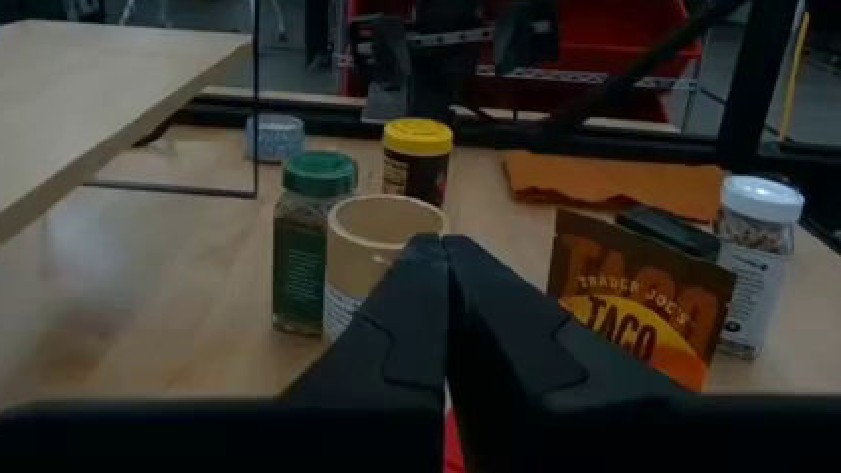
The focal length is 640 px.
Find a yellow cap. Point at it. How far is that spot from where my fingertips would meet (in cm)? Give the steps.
Where the fingertips would meet: pixel (447, 266), depth: about 11.0 cm
Yellow cap: pixel (416, 137), depth: about 38.1 cm
Ahead = object depth - fingertip depth = 38.1 - 11.0 = 27.1 cm
Right of the fingertips: about 0.7 cm
Down from the fingertips: about -2.9 cm
Straight-line distance = sqrt(ahead^2 + right^2 + down^2) = sqrt(27.1^2 + 0.7^2 + (-2.9)^2) = 27.3 cm
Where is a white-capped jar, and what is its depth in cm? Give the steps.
Position in the image: (764, 204)
Edge pixels: (726, 351), (766, 181)
Span in pixels = sqrt((766 - 726)^2 + (351 - 181)^2) = 175 px
Physical span: about 11.3 cm
Distance from the camera = focal length * physical span / span in pixels = 640 * 11.3 / 175 = 41.3 cm
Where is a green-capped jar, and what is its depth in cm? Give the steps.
Position in the image: (319, 173)
Edge pixels: (285, 331), (325, 153)
Span in pixels = sqrt((325 - 285)^2 + (331 - 153)^2) = 182 px
Physical span: about 11.6 cm
Distance from the camera = focal length * physical span / span in pixels = 640 * 11.6 / 182 = 40.8 cm
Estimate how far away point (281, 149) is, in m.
0.68
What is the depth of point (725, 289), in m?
0.26
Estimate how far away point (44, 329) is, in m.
0.39
